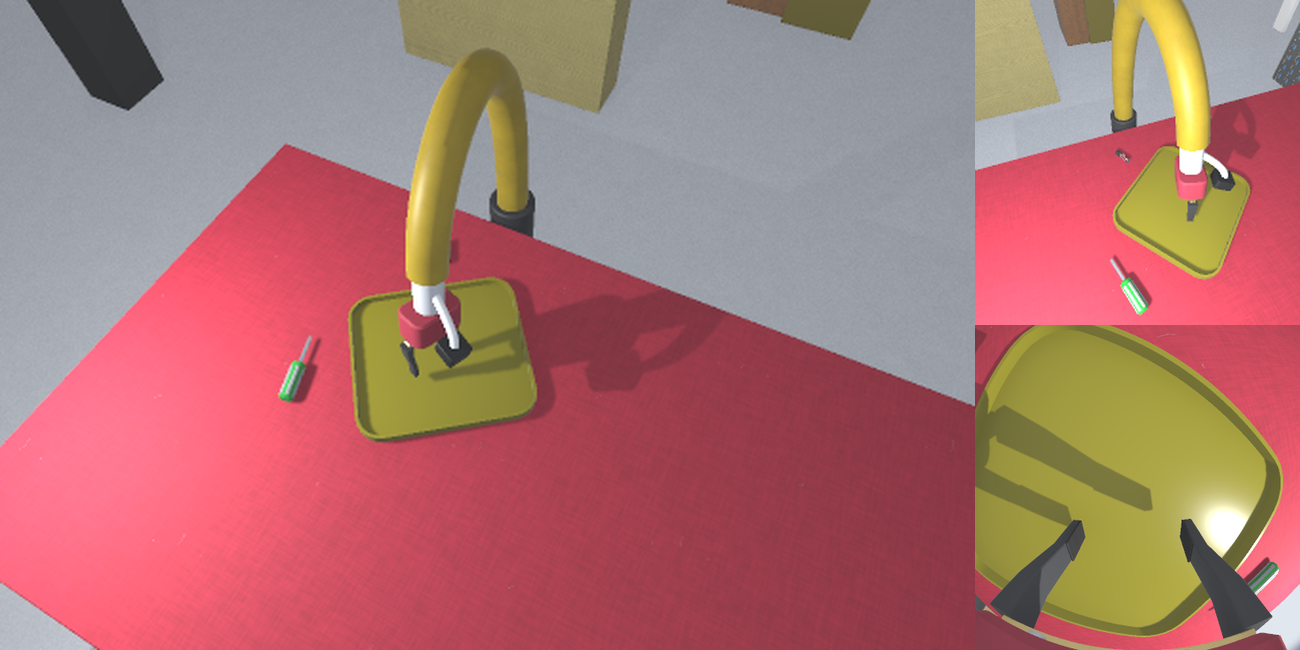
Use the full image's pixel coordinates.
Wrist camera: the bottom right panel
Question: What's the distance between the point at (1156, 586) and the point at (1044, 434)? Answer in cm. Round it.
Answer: about 17 centimetres

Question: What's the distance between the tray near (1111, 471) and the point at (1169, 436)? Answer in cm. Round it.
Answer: about 5 centimetres

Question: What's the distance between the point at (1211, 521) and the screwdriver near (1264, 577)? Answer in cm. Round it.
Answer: about 16 centimetres

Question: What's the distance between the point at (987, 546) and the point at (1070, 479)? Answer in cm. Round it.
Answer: about 14 centimetres

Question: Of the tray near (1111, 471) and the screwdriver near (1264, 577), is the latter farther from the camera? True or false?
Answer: true

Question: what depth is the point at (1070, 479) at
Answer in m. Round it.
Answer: about 0.11 metres

